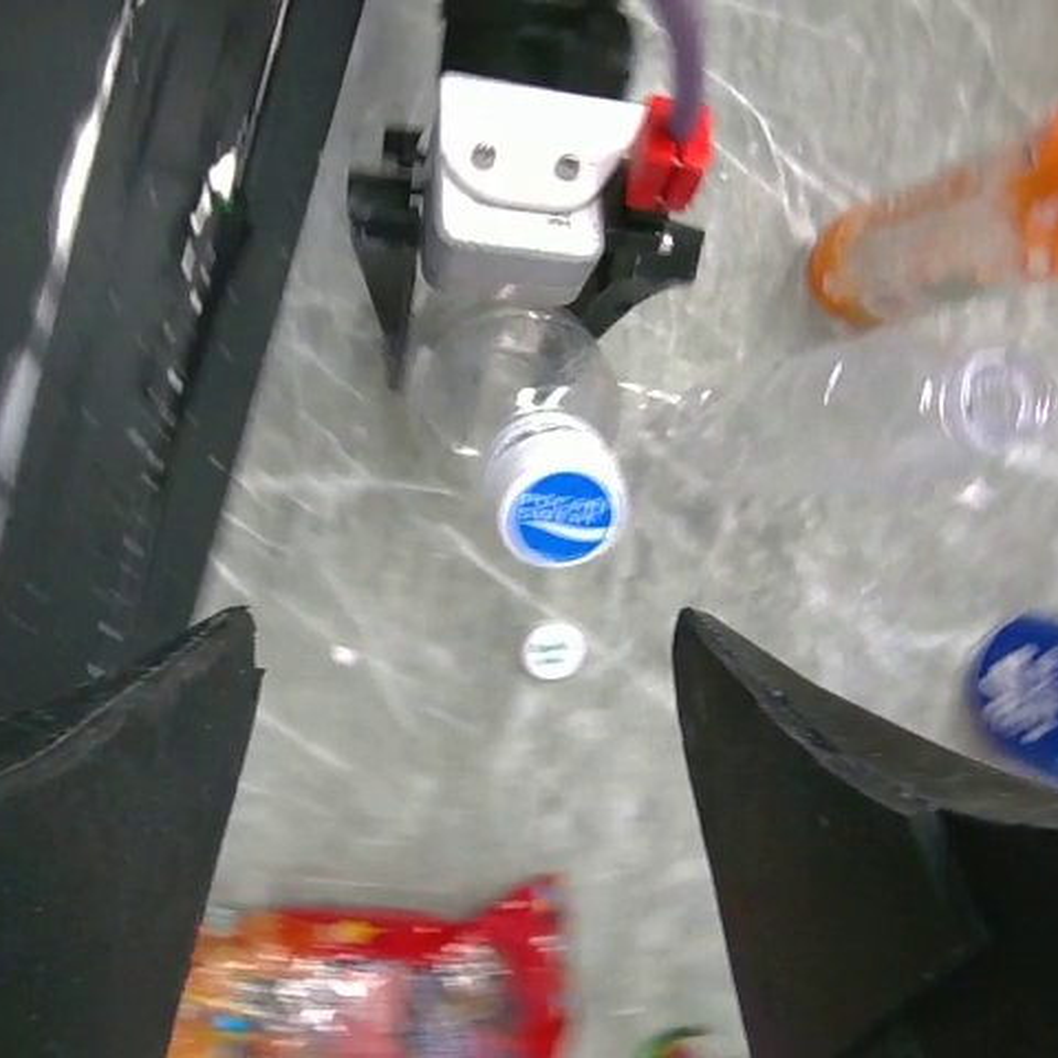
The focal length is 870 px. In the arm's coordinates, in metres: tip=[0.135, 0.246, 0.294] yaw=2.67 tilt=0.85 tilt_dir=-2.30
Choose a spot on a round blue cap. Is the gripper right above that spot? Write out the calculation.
Round blue cap: at (558, 512)
Where the gripper would land: (325, 525)
Error right in the picture ≈ 0.035 m
Error up in the picture ≈ 0.018 m
Picture right, in the arm's axes = (cos(yaw), sin(yaw)) = (cos(2.67), sin(2.67)) = (-0.891, 0.454)
Picture up, in the arm's axes = (-sin(yaw), cos(yaw)) = (-0.454, -0.891)
Move = error right * picture right + error up * picture up = 0.035 * (-0.891, 0.454) + 0.018 * (-0.454, -0.891) = (-0.039, 0.000) m
Goal = tip + move = (0.135, 0.246) + (-0.039, 0.000) = (0.096, 0.246) m
Distance to move = sqrt((-0.039)^2 + 0.000^2) = 0.039 m
Lined up (within 0.02 m)? 0.039 >= 0.02, so no
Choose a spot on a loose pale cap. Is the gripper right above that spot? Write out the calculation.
Loose pale cap: at (547, 651)
Where the gripper would land: (325, 525)
Error right in the picture ≈ 0.112 m
Error up in the picture ≈ -0.066 m
Picture right, in the arm's axes = (cos(yaw), sin(yaw)) = (cos(2.67), sin(2.67)) = (-0.891, 0.454)
Picture up, in the arm's axes = (-sin(yaw), cos(yaw)) = (-0.454, -0.891)
Move = error right * picture right + error up * picture up = 0.112 * (-0.891, 0.454) + (-0.066) * (-0.454, -0.891) = (-0.070, 0.110) m
Goal = tip + move = (0.135, 0.246) + (-0.070, 0.110) = (0.065, 0.356) m
Distance to move = sqrt((-0.070)^2 + 0.110^2) = 0.130 m
Lined up (within 0.02 m)? 0.130 >= 0.02, so no
